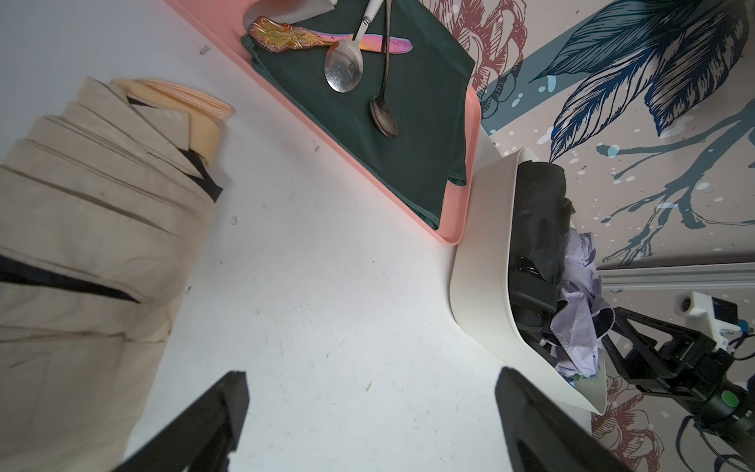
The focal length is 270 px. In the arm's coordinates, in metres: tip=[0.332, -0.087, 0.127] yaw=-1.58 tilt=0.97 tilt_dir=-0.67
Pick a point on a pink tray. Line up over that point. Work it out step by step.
Pink tray: at (216, 17)
Going straight down, the gripper lands at: (259, 343)
Error right in the picture ≈ -0.053 m
Error up in the picture ≈ 0.214 m
Picture right, in the arm's axes = (cos(yaw), sin(yaw)) = (cos(-1.58), sin(-1.58)) = (-0.009, -1.000)
Picture up, in the arm's axes = (-sin(yaw), cos(yaw)) = (1.000, -0.009)
Move = error right × picture right + error up × picture up = -0.053 × (-0.009, -1.000) + 0.214 × (1.000, -0.009) = (0.214, 0.051) m
Goal = tip + move = (0.332, -0.087) + (0.214, 0.051) = (0.546, -0.036) m
Length of the move = √(0.214² + 0.051²) = 0.220 m
Lined up before moving (within 0.02 m)? 0.220 ≥ 0.02, so no
